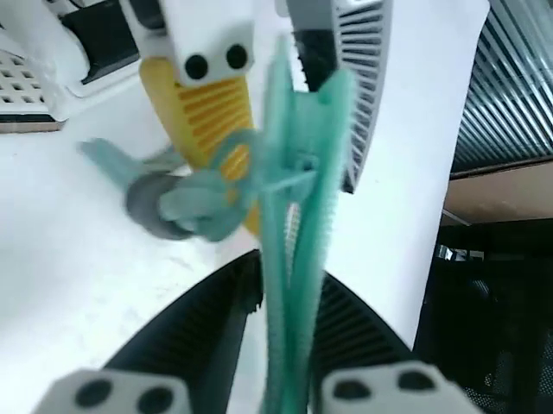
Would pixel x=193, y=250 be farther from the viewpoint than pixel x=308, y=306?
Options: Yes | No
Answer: Yes
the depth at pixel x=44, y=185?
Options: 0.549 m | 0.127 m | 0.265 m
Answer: 0.265 m
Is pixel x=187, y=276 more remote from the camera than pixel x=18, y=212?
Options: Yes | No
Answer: Yes
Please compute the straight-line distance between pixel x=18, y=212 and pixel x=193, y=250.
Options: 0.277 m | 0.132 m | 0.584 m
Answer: 0.132 m
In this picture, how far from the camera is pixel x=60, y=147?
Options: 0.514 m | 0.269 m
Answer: 0.269 m
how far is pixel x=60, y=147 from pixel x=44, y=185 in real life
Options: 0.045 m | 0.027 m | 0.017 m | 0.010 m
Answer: 0.027 m
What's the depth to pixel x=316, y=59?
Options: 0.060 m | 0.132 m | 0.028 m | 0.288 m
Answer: 0.132 m
